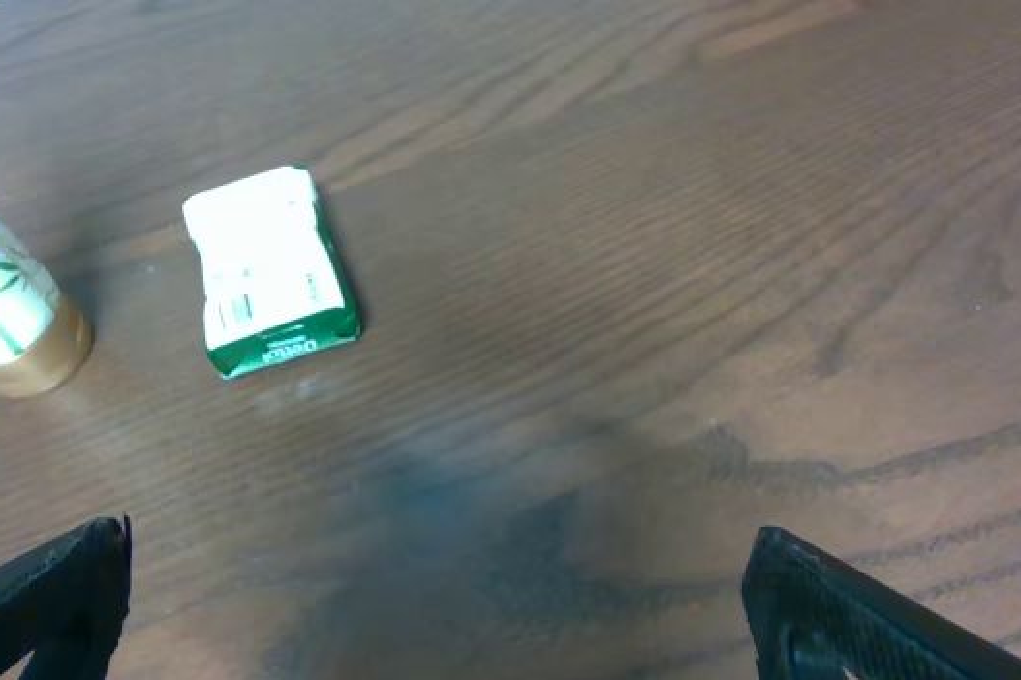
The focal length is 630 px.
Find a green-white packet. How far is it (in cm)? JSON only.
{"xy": [278, 310], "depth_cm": 23.4}
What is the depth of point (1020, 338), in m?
0.219
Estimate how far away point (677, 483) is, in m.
0.205
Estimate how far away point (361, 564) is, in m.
0.203
